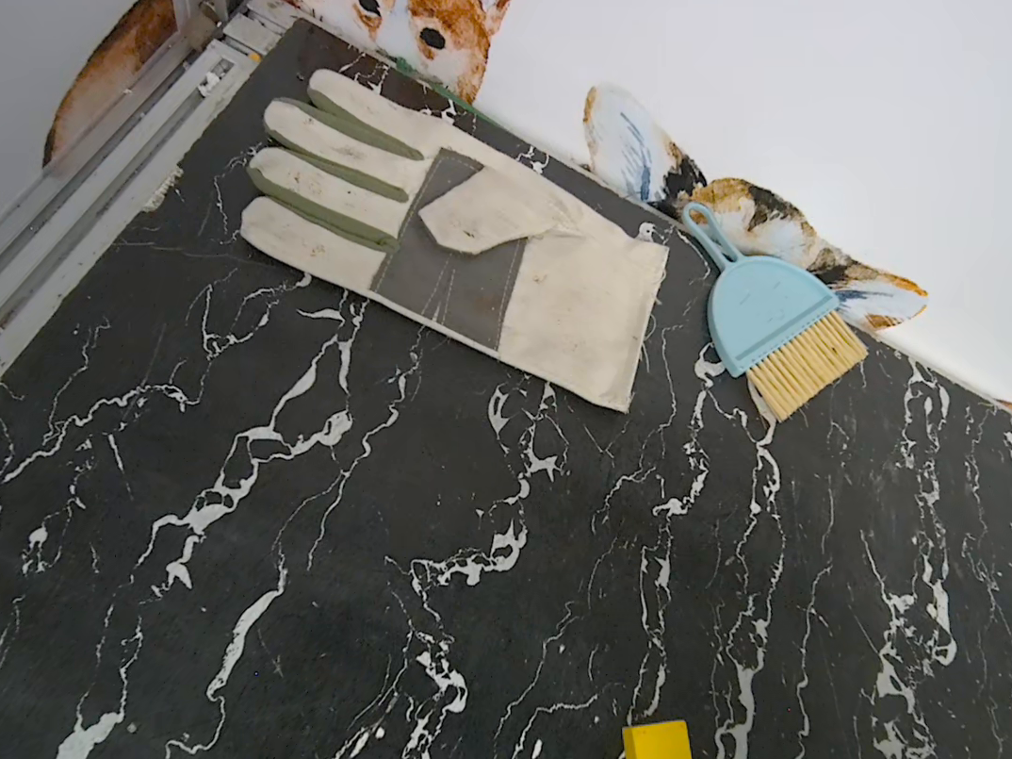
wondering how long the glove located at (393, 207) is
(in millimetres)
243 millimetres.

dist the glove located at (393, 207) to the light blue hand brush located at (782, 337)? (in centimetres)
26.9 centimetres.

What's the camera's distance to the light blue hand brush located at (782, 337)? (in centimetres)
43.9 centimetres.

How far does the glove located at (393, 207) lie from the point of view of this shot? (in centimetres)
37.7 centimetres.

